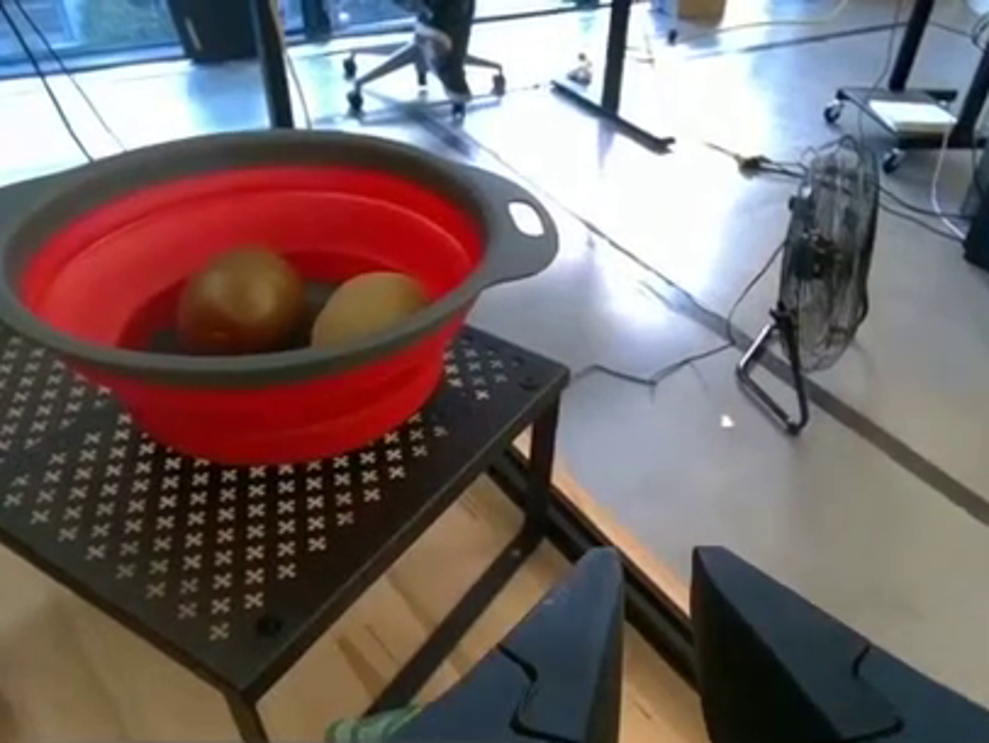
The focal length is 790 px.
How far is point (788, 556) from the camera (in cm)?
162.4
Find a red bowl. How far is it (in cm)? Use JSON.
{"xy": [76, 259], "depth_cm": 33.6}
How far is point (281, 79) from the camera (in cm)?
243.4
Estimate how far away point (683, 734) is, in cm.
40.8
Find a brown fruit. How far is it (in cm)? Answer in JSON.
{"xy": [244, 295], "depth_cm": 35.2}
